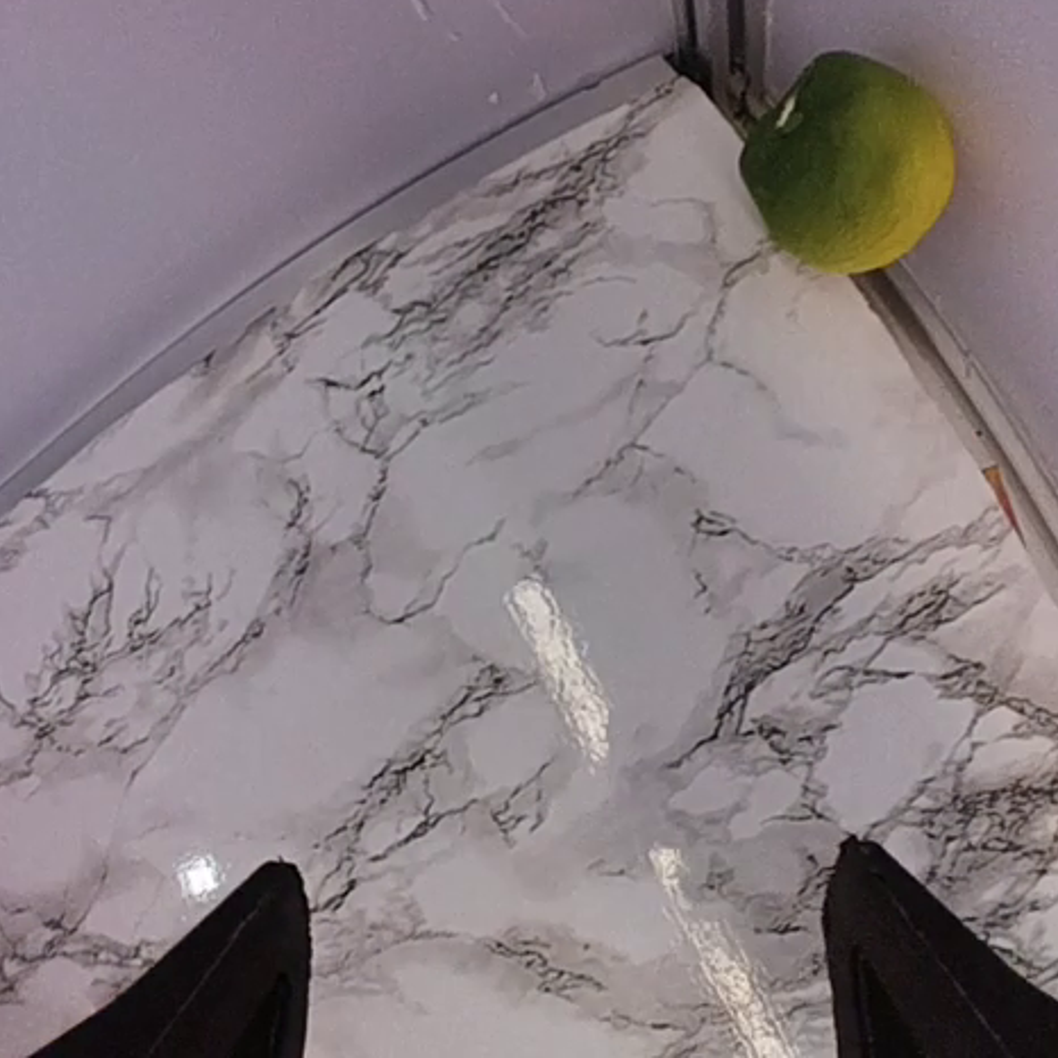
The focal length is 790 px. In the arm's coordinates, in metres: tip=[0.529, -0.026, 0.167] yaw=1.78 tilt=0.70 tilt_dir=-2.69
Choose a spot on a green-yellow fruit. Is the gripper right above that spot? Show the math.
Green-yellow fruit: pixel (847, 166)
Going straight down, the gripper lands at: (651, 770)
Error right in the picture ≈ 0.072 m
Error up in the picture ≈ 0.175 m
Picture right, in the arm's axes = (cos(yaw), sin(yaw)) = (cos(1.78), sin(1.78)) = (-0.208, 0.978)
Picture up, in the arm's axes = (-sin(yaw), cos(yaw)) = (-0.978, -0.208)
Move = error right * picture right + error up * picture up = 0.072 * (-0.208, 0.978) + 0.175 * (-0.978, -0.208) = (-0.186, 0.034) m
Goal = tip + move = (0.529, -0.026) + (-0.186, 0.034) = (0.343, 0.008) m
Length of the move = sqrt((-0.186)^2 + 0.034^2) = 0.189 m
Lined up (within 0.02 m)? 0.189 >= 0.02, so no
